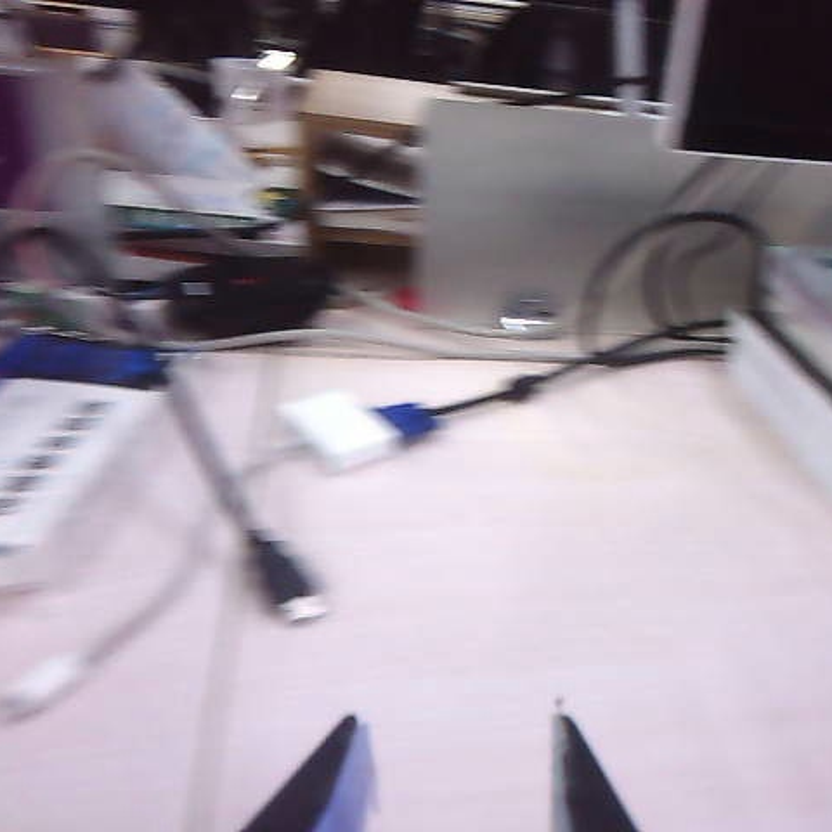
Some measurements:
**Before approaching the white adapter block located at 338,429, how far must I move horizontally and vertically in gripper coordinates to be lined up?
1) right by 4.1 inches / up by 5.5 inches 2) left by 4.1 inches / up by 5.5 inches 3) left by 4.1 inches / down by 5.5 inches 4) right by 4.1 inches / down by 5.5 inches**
3

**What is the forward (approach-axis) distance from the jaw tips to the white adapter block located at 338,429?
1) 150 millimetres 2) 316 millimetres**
2

